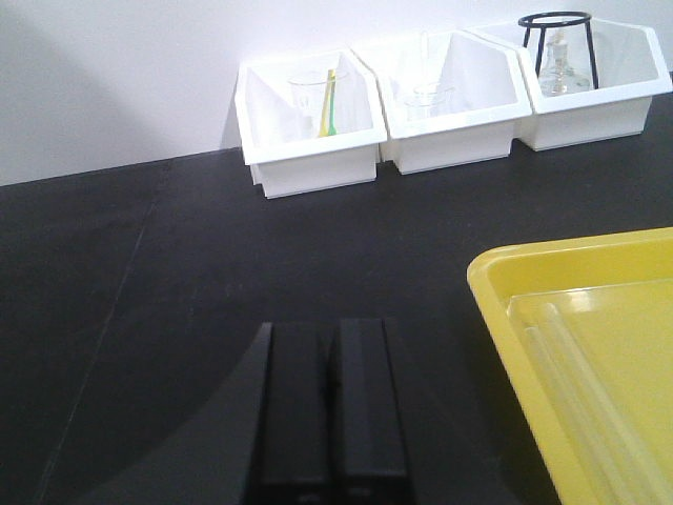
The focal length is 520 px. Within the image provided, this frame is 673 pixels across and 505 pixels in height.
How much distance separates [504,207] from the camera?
1.660 ft

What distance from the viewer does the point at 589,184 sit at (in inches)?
20.63

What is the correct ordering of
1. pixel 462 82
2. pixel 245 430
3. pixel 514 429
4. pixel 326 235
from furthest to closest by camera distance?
1. pixel 462 82
2. pixel 326 235
3. pixel 514 429
4. pixel 245 430

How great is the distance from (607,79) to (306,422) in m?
0.704

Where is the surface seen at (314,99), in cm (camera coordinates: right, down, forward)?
(-1.4, -18.1, 71.4)

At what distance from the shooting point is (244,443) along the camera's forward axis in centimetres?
7.3

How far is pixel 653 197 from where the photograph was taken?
0.485m

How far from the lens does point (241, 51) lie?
2.362 feet

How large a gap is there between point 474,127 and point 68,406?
0.467 meters

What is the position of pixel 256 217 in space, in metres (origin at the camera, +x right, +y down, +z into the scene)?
(-0.075, -0.015, 0.562)

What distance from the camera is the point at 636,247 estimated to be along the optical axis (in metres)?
0.372

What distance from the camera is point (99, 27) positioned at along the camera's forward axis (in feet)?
2.248

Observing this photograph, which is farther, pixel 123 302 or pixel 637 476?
pixel 123 302

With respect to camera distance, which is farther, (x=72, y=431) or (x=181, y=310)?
(x=181, y=310)

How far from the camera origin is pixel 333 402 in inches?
3.51

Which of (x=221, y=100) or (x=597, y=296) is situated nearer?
(x=597, y=296)

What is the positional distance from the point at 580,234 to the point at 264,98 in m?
0.456

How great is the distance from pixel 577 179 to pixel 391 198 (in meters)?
0.190

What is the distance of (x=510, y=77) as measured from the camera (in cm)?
57.5

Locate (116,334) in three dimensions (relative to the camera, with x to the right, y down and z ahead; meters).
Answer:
(-0.166, 0.082, 0.414)

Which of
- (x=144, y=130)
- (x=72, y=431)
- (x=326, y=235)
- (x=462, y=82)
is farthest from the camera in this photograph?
(x=144, y=130)

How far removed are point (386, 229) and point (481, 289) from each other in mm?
165

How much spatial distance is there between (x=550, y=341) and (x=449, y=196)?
23.1 centimetres
